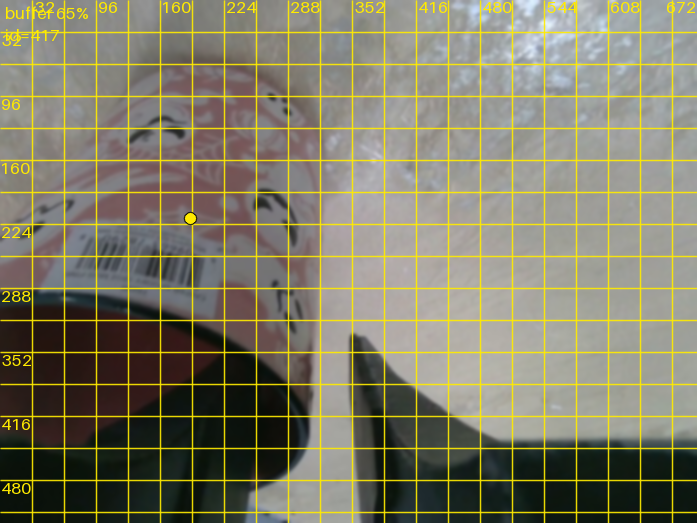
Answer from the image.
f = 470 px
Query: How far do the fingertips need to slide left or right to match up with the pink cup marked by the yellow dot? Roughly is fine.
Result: 23 millimetres to the left.
